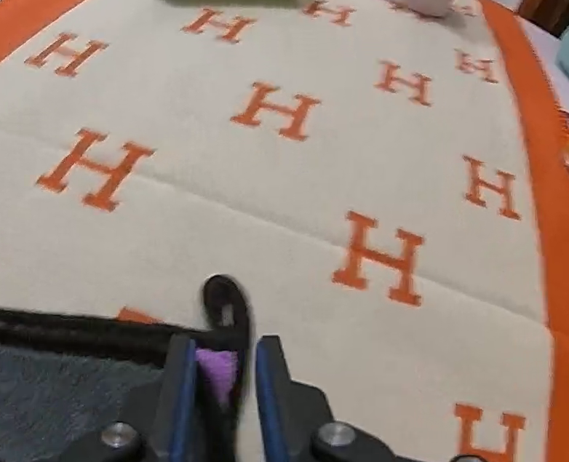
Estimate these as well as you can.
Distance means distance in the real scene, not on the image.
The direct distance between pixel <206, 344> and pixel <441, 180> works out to 7.1 in.
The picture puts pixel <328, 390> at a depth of 6.7 in.
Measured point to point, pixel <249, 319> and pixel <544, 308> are 6.8 in apart.
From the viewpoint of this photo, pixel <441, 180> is 10.4 in away.
